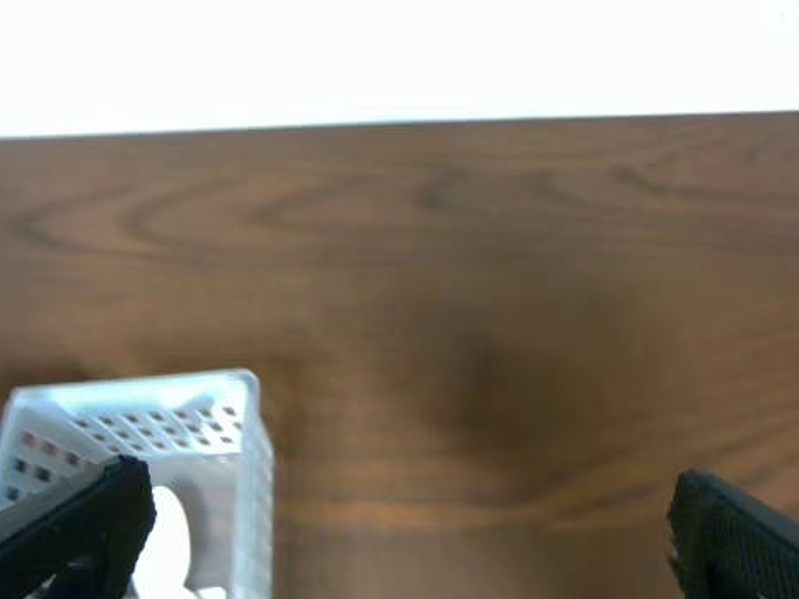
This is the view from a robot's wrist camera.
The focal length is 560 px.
By how much should the gripper move forward to bring its tips level with the white basket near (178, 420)? [mm]
=> About 182 mm
how far sideways is the white basket from the tool tip
[mm]
=> Left by 129 mm
